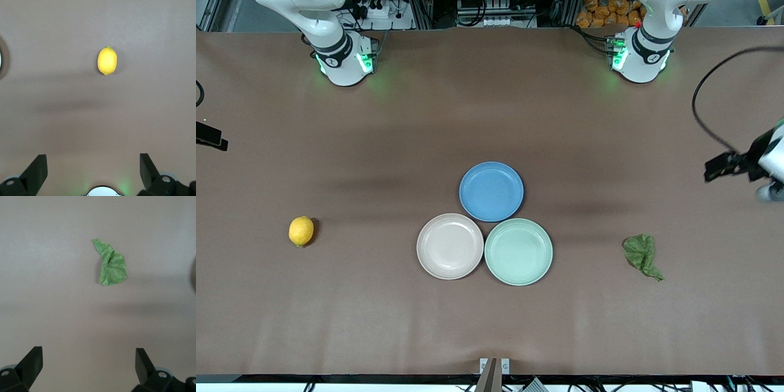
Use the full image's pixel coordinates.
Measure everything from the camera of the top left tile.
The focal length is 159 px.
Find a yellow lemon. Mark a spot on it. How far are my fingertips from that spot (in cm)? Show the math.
Where the fingertips would meet: pixel (93, 156), depth ≈ 16.4 cm
Yellow lemon: pixel (107, 61), depth ≈ 48.9 cm
Forward = object depth - fingertip depth = 48.9 - 16.4 = 32.5 cm
Right of the fingertips ≈ 2.0 cm
Down from the fingertips ≈ -17.6 cm
Distance = sqrt(forward^2 + right^2 + down^2) = sqrt(32.5^2 + 2.0^2 + (-17.6)^2) = 37.0 cm
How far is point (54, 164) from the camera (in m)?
0.673
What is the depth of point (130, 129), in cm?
61.7
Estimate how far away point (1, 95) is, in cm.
58.9
